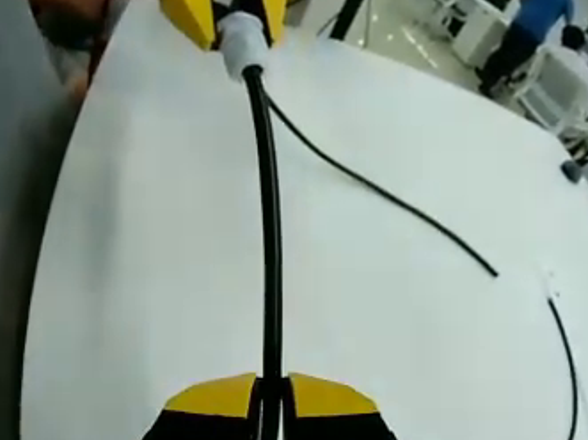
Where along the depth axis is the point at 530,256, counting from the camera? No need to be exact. Approx. 0.47 m.
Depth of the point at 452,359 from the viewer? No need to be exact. Approx. 0.31 m.
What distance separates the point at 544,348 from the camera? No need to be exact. Approx. 0.37 m.
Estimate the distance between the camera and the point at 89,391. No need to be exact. Approx. 0.18 m.
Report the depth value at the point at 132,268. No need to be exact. Approx. 0.24 m.
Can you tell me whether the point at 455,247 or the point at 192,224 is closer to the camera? The point at 192,224.
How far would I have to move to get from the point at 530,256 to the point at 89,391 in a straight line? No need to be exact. Approx. 0.54 m.
